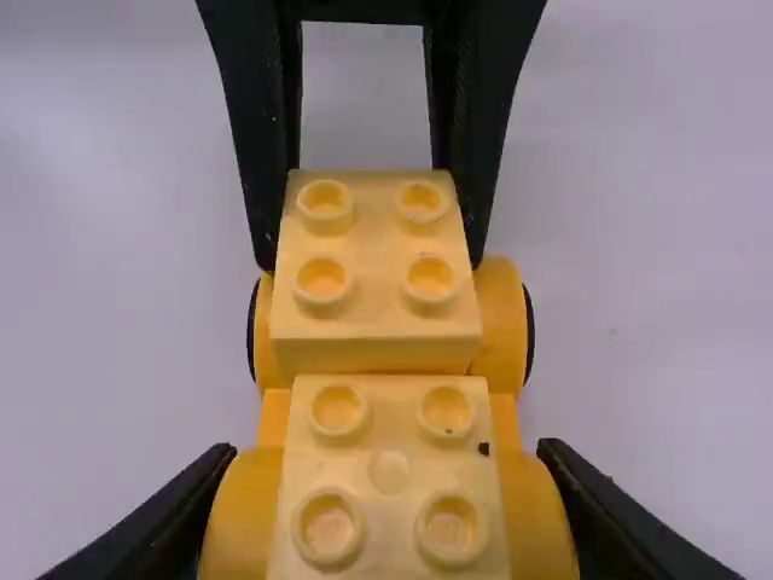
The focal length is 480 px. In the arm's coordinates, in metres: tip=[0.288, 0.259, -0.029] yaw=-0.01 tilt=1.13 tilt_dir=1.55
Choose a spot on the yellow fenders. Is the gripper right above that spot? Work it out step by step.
Yellow fenders: at (240, 521)
Going straight down, the gripper lands at: (391, 469)
Offset right in the image ≈ -0.023 m
Offset up in the image ≈ -0.015 m
Image right, in the arm's axes = (cos(yaw), sin(yaw)) = (cos(-0.01), sin(-0.01)) = (1.000, -0.010)
Image up, in the arm's axes = (-sin(yaw), cos(yaw)) = (0.010, 1.000)
Move = offset right × image right + offset up × image up = -0.023 × (1.000, -0.010) + (-0.015) × (0.010, 1.000) = (-0.023, -0.015) m
New position = tip + move = (0.288, 0.259) + (-0.023, -0.015) = (0.265, 0.244) m
Distance to move = √((-0.023)² + (-0.015)²) = 0.027 m
Lined up (within 0.02 m)? 0.027 ≥ 0.02, so no
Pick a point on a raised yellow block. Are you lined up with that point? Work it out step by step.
Raised yellow block: at (376, 346)
Going straight down, the gripper lands at: (391, 469)
Offset right in the image ≈ -0.003 m
Offset up in the image ≈ 0.008 m
Image right, in the arm's axes = (cos(yaw), sin(yaw)) = (cos(-0.01), sin(-0.01)) = (1.000, -0.010)
Image up, in the arm's axes = (-sin(yaw), cos(yaw)) = (0.010, 1.000)
Move = offset right × image right + offset up × image up = -0.003 × (1.000, -0.010) + 0.008 × (0.010, 1.000) = (-0.003, 0.008) m
New position = tip + move = (0.288, 0.259) + (-0.003, 0.008) = (0.285, 0.267) m
Distance to move = √((-0.003)² + 0.008²) = 0.009 m
Lined up (within 0.02 m)? 0.009 < 0.02, so yes
